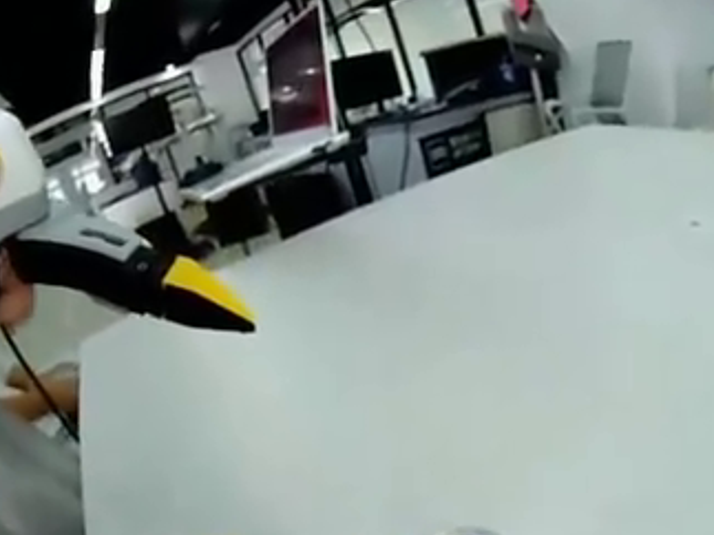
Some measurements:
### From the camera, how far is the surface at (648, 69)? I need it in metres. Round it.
1.8

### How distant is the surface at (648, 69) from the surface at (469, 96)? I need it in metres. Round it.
1.0

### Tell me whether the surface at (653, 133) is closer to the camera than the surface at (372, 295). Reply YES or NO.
NO.

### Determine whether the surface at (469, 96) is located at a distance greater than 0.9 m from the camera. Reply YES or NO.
YES.

